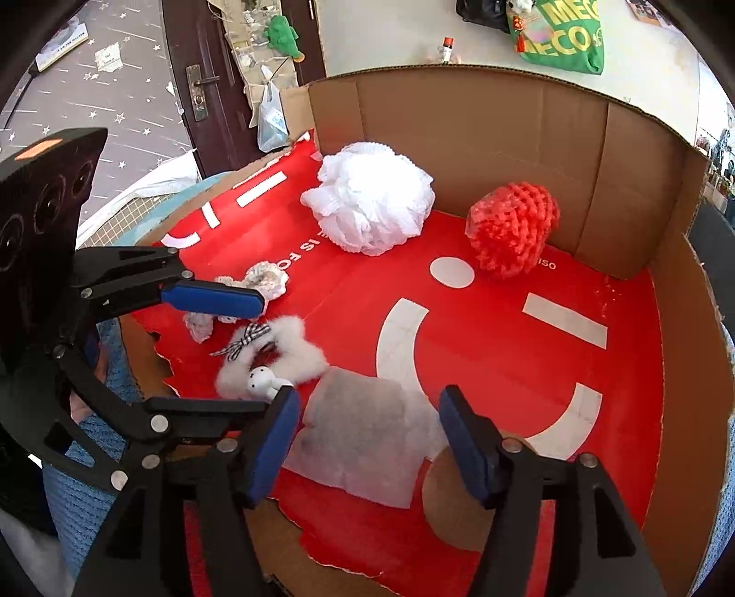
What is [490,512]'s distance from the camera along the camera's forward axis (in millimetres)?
84

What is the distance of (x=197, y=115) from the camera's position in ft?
2.362

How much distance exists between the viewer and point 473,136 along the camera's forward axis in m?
0.173

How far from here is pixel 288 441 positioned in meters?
0.098

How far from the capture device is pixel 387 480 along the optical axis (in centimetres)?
10.4

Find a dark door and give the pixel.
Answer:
(201,77)

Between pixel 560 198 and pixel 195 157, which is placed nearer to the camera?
pixel 560 198

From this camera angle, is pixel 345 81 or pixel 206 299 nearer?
pixel 206 299

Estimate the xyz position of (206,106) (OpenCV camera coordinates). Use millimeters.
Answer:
(-636, -830, 726)

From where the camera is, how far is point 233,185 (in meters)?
0.220

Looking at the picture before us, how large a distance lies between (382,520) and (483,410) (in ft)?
0.226

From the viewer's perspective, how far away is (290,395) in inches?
4.18

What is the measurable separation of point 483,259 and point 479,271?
20 mm

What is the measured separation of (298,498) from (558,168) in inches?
10.02

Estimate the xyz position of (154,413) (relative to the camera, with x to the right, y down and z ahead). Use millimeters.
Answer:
(-79, 35, 77)

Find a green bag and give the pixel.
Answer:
(562, 39)

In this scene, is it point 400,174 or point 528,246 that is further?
point 400,174

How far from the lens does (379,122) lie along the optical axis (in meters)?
0.212

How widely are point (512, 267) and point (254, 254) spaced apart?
7.88 inches
